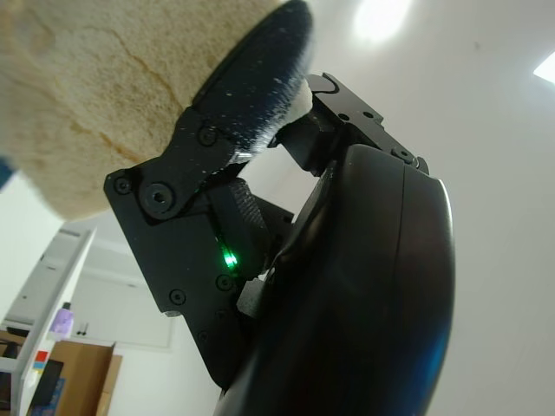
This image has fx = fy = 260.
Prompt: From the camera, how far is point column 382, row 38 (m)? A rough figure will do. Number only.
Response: 3.14

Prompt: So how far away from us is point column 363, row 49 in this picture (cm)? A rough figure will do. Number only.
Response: 318

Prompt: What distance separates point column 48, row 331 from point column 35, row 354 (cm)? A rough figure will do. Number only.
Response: 14

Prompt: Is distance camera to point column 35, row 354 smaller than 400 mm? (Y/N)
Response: N.

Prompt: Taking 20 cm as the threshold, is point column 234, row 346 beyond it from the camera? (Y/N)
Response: N.

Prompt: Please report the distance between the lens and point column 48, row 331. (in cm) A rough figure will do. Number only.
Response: 110

